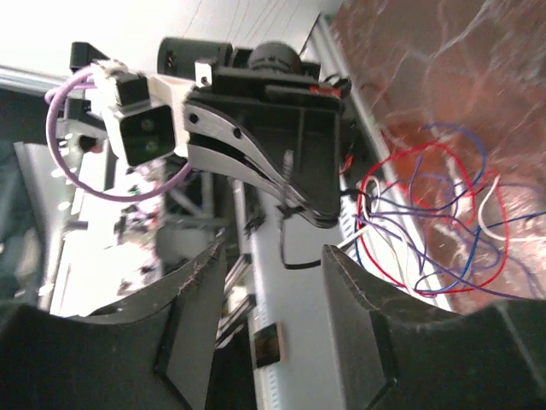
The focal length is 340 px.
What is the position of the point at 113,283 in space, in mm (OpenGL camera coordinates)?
(-1579, -735, -3240)

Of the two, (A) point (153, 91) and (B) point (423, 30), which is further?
(B) point (423, 30)

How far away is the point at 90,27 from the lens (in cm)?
66.8

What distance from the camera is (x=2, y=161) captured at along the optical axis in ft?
13.25

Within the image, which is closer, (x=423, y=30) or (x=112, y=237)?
(x=423, y=30)

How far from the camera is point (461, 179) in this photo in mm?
342

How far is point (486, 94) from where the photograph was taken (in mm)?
325

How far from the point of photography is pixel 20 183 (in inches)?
159.11

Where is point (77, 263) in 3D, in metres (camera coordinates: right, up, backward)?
(-1.958, -0.553, -3.284)

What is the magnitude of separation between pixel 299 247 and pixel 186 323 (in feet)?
1.88

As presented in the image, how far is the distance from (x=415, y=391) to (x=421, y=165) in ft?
1.23

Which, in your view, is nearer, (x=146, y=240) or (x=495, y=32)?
(x=495, y=32)

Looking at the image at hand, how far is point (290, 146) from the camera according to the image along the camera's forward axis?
0.668ft

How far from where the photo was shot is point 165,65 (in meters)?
0.27

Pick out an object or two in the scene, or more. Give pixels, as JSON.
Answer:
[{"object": "wires", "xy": [426, 222]}]

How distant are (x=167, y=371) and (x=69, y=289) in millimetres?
3729

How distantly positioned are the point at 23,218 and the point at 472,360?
4.94 m

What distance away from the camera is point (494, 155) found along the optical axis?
31.3 cm
